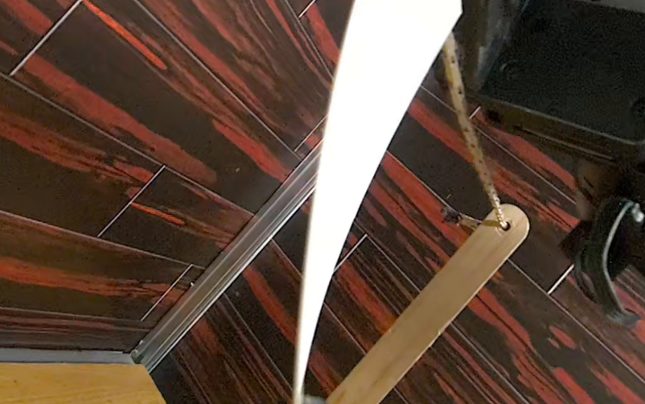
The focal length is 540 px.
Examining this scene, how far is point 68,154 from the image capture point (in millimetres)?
498

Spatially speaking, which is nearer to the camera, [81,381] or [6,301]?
[6,301]

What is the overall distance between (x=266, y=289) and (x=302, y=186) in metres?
0.157

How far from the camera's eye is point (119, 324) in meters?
0.784

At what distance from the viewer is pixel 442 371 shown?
751 millimetres

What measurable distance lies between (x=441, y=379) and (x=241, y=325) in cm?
29.3

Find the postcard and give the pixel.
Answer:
[375, 35]

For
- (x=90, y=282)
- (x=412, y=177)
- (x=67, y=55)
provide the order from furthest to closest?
(x=412, y=177)
(x=90, y=282)
(x=67, y=55)

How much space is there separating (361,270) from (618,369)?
0.322 metres

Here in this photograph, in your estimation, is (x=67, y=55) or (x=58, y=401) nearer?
(x=67, y=55)

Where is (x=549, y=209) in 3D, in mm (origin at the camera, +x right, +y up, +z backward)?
(298, -4, -752)

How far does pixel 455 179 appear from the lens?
2.607ft

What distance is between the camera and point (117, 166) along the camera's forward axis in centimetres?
55.6

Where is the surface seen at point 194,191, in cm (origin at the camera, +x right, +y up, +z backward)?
(-16.5, 1.4, -68.9)

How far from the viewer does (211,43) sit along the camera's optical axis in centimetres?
52.8

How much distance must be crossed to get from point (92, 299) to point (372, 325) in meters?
0.378

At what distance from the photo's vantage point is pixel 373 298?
2.612 ft

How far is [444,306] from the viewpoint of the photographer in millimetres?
398
